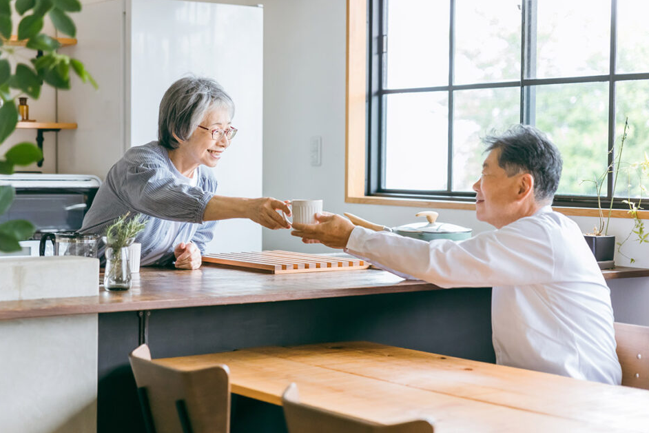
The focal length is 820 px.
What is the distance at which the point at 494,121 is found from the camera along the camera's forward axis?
4086mm

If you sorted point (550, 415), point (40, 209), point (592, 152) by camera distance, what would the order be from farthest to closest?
point (40, 209) > point (592, 152) > point (550, 415)

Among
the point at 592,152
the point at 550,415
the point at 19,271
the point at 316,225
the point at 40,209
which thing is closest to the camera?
the point at 550,415

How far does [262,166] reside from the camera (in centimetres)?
526

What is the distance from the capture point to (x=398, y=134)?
4687mm

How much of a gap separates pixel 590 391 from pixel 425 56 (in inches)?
118

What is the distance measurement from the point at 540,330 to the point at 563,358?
0.09 meters

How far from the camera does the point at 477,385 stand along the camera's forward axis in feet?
5.91

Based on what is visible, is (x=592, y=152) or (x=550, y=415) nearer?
(x=550, y=415)

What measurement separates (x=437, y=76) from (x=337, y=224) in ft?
7.68

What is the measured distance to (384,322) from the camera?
2537 millimetres

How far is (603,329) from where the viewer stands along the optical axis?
7.03ft

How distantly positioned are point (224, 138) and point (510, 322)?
4.06 ft

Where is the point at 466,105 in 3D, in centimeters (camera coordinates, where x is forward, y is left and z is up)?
(426, -74, 58)

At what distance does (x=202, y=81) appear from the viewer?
9.30 ft

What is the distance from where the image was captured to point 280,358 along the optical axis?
82.3 inches

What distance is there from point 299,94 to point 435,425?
3.70 metres

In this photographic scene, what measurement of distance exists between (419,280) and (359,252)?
31 centimetres

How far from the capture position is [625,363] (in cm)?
223

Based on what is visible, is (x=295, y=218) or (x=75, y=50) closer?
(x=295, y=218)

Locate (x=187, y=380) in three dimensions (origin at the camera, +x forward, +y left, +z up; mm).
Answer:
(1643, 276, -330)

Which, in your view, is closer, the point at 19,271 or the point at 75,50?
the point at 19,271

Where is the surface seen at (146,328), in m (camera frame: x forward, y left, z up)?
(2.06, 0.45, -0.28)
